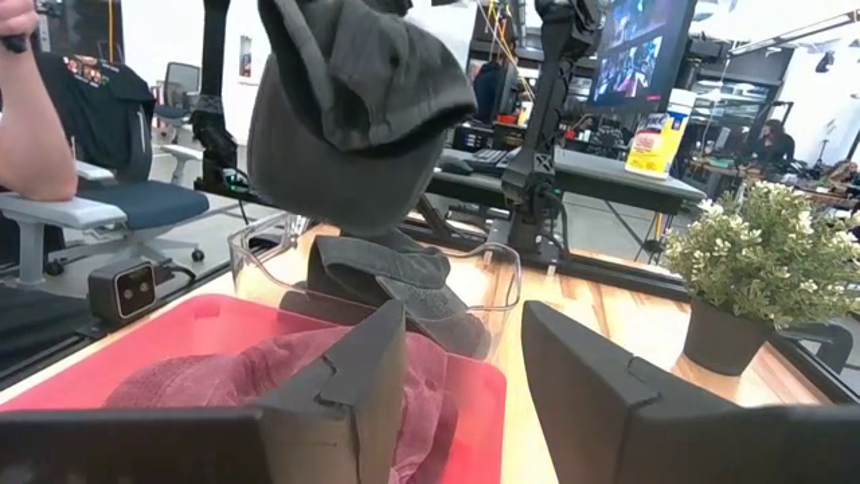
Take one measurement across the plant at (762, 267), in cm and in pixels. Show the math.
Real span ≈ 14.5 cm
Endpoints: (762, 183), (762, 323)
Span in the image = 323 - 183 = 140 px
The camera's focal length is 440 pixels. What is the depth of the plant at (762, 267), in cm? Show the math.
Distance from the camera = focal length * real span / span in the image = 440 * 14.5 / 140 = 45.6 cm
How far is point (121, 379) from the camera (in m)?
0.295
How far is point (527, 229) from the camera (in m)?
0.750
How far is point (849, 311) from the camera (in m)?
0.403
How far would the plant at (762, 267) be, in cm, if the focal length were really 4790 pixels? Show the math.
Distance from the camera = focal length * real span / span in the image = 4790 * 14.5 / 140 = 496.1 cm
